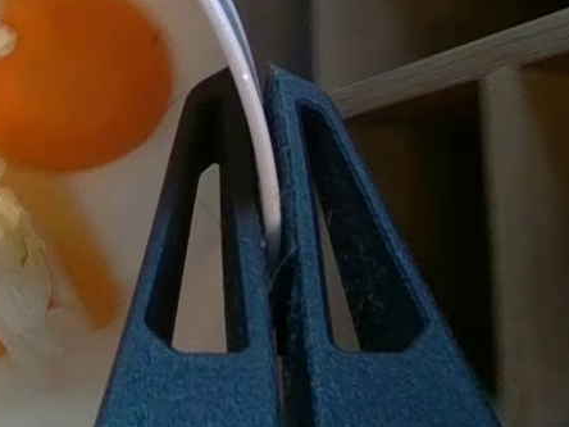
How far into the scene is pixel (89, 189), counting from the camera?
Around 16.3 cm.
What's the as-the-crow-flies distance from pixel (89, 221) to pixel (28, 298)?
2.2 cm or so.
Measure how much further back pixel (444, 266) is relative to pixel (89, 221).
Something like 36.0 cm.
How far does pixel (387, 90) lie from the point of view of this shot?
I'd estimate 46.3 cm.
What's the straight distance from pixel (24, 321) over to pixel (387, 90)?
My estimate is 32.5 cm.
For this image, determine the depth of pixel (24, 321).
Roughly 17.1 cm from the viewpoint.
